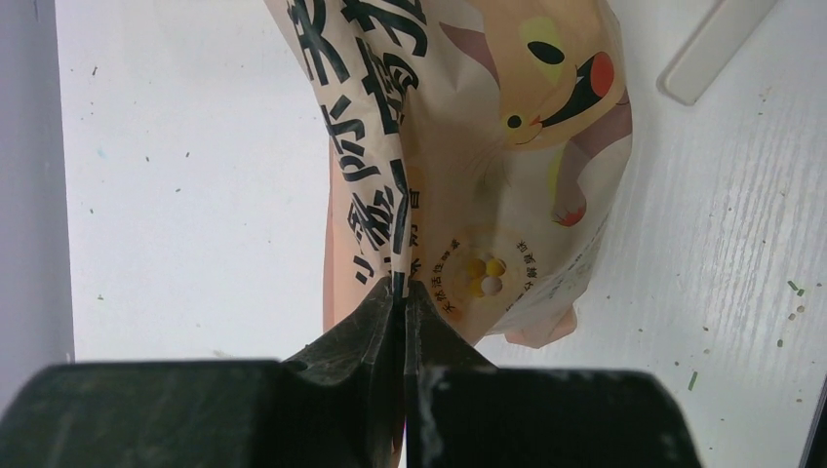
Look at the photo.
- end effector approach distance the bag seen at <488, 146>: 32 millimetres
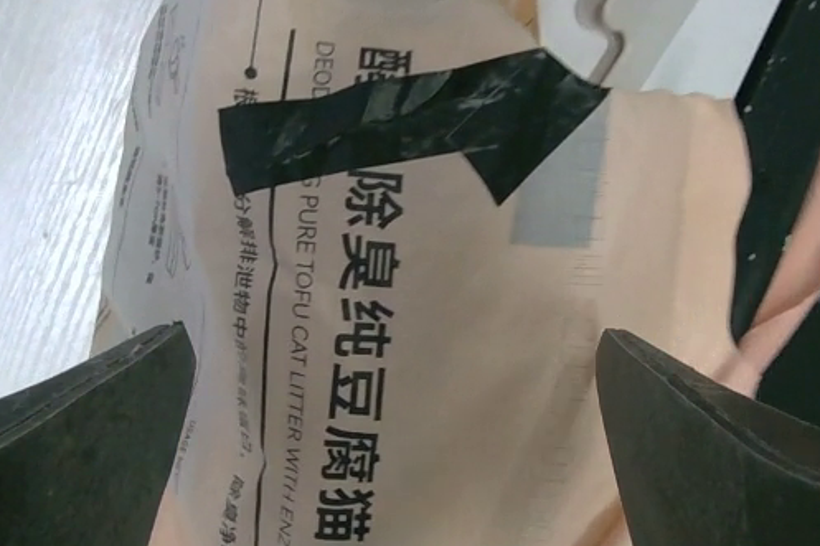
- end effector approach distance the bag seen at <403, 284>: 7 millimetres
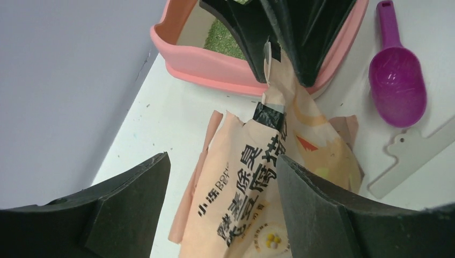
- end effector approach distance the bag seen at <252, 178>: 21 millimetres
